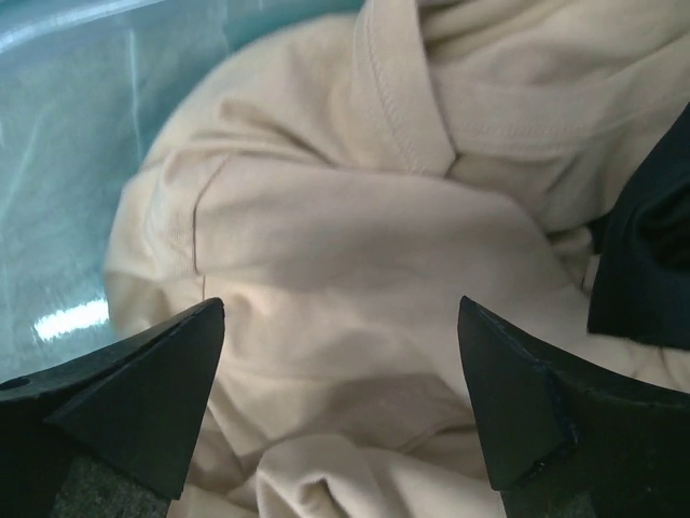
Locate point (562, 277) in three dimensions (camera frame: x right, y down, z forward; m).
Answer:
(0.080, 0.008, 0.162)

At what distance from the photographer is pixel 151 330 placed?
0.110m

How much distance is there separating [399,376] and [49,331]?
174 millimetres

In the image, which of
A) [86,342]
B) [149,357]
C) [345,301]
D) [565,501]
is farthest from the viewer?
[86,342]

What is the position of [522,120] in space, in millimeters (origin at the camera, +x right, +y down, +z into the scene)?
(56, -45, 140)

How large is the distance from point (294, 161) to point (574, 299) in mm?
119

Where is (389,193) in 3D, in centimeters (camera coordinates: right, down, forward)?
(1.2, -2.2, 14.6)

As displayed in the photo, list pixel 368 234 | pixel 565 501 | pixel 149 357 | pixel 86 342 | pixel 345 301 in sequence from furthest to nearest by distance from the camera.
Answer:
pixel 86 342 → pixel 345 301 → pixel 368 234 → pixel 149 357 → pixel 565 501

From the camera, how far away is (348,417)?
0.202m

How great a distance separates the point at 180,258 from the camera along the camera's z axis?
167mm

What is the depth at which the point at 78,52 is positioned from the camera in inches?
7.65

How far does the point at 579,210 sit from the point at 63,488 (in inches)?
6.53

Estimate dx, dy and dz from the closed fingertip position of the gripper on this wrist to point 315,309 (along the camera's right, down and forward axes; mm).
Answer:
(-12, 5, 41)

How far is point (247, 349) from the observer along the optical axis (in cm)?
19.5

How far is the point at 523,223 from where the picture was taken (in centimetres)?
15.3

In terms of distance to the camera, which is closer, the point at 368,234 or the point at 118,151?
the point at 368,234

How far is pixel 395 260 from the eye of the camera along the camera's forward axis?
16.9cm

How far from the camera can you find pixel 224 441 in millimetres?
202

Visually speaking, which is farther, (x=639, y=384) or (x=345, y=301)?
(x=345, y=301)

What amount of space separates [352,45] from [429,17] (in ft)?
0.087

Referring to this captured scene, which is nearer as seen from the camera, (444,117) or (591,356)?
(444,117)

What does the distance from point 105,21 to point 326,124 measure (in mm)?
132

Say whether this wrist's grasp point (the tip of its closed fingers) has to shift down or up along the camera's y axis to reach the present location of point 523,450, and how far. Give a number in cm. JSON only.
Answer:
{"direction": "down", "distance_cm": 2.3}

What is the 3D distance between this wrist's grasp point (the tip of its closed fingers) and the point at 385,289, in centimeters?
3.2

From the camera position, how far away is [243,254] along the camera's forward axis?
0.165m

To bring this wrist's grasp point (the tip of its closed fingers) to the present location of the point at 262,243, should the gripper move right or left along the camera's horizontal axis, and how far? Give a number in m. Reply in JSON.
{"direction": "left", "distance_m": 0.029}

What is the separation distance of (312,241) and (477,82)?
78mm
